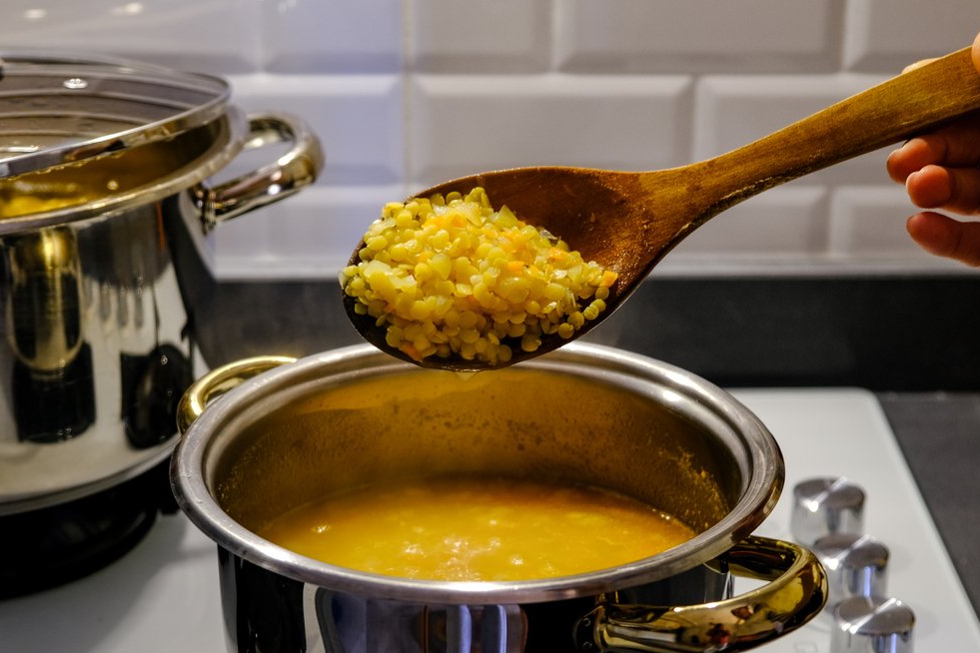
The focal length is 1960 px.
closer to viewer the large stainless steel pot seen at (489, 638) vs the wooden spoon seen at (709, 185):
The large stainless steel pot
est. distance the large stainless steel pot seen at (489, 638) to the wooden spoon seen at (709, 185):
23.3 cm
